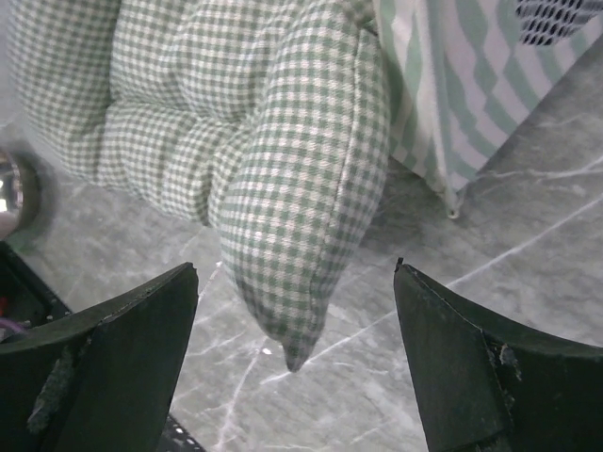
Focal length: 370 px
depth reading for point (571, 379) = 0.05 m
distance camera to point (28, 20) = 0.23 m
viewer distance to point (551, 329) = 0.26 m
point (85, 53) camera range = 0.24 m
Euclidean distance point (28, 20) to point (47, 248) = 0.29 m
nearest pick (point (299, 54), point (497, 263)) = point (299, 54)
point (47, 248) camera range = 0.44 m
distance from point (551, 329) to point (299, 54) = 0.25 m
